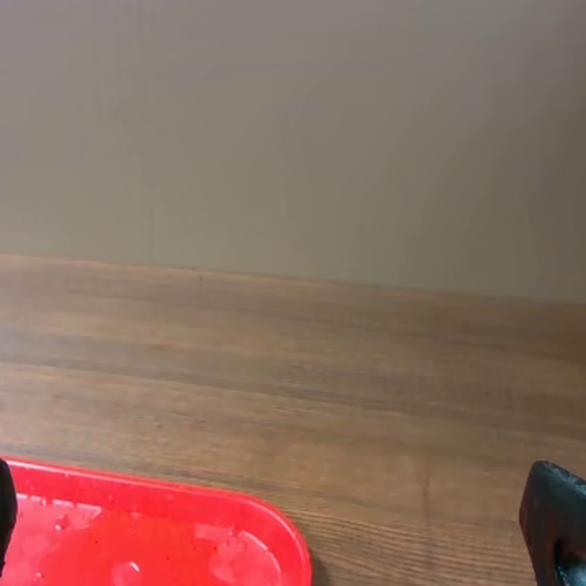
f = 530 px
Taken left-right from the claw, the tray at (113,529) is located 4in to the left.
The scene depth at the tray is 12in.
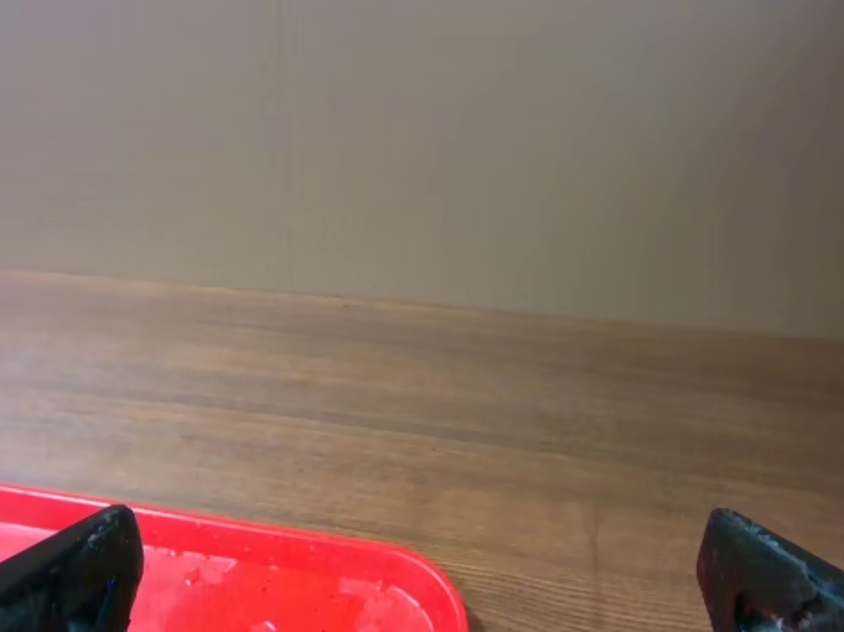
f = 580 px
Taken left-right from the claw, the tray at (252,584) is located 3in to the left.
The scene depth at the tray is 12in.
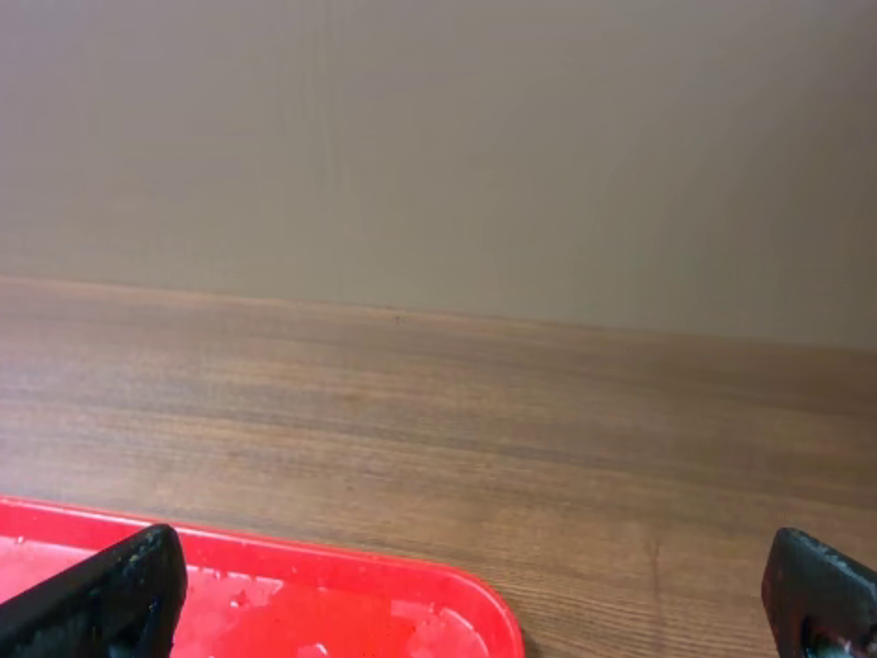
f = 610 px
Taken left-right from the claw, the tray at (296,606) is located 4in to the left.
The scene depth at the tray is 12in.
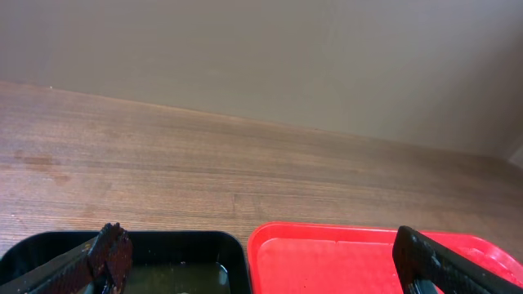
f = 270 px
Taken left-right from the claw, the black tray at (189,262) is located 3in to the left.
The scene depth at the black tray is 11in.
